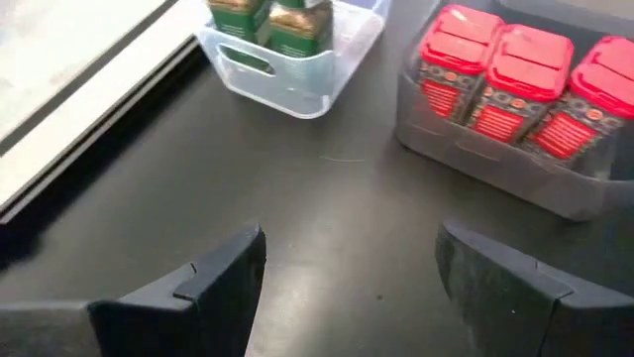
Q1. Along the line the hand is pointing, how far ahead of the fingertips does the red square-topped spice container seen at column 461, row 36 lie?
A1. roughly 0.160 meters

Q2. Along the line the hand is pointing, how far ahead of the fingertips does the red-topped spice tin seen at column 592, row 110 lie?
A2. roughly 0.122 meters

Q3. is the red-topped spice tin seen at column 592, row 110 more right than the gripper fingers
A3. yes

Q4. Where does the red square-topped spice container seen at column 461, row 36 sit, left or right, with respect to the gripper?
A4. right

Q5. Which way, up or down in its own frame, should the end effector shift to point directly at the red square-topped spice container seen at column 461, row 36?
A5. up

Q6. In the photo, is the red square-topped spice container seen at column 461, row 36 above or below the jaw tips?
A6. above

